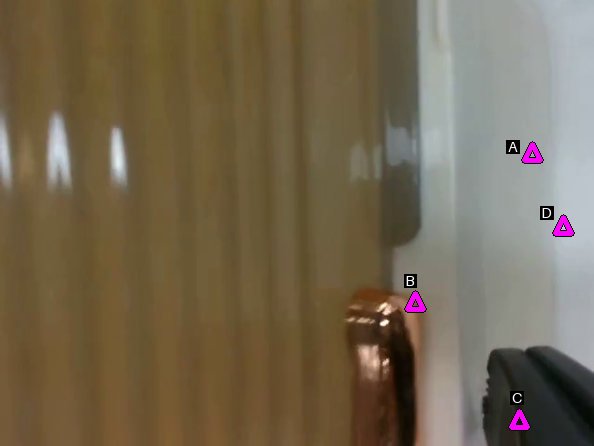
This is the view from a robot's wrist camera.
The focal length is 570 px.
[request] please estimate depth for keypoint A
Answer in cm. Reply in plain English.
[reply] 21.4 cm from the camera.
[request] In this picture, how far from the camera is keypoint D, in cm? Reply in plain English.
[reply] 23.0 cm or so.
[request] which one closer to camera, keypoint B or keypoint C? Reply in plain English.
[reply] The closer one is keypoint C.
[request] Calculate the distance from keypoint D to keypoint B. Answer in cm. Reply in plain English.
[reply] About 13.1 cm.
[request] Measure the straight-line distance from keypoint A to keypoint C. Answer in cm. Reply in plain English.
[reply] About 14.6 cm, straight-line.
